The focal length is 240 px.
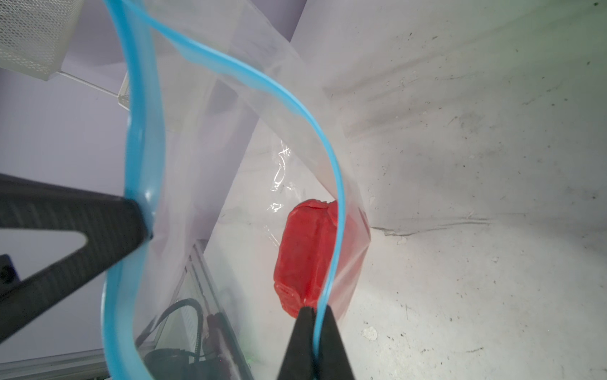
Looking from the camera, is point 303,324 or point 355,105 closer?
point 303,324

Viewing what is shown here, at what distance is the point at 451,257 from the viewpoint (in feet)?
0.687

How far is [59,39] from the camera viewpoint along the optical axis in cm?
28.4

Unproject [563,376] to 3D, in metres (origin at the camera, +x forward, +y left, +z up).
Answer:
(0.151, -0.165, -0.111)

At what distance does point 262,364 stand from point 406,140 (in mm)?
341

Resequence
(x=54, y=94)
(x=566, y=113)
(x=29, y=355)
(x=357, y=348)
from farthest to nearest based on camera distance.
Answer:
(x=29, y=355)
(x=54, y=94)
(x=357, y=348)
(x=566, y=113)

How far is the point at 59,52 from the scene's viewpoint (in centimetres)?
28.8

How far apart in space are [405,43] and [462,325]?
0.958ft

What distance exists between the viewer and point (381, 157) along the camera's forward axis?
0.282 m

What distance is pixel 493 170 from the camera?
7.85 inches

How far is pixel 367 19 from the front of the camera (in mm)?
351

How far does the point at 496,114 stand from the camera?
20.5 cm

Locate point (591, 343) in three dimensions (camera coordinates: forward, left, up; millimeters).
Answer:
(146, -178, -89)

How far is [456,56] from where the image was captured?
242 mm

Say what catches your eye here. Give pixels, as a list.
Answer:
- zipper (141, 83)

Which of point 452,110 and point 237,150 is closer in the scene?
point 452,110

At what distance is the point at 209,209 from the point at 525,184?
57.3cm

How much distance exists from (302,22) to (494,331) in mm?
544
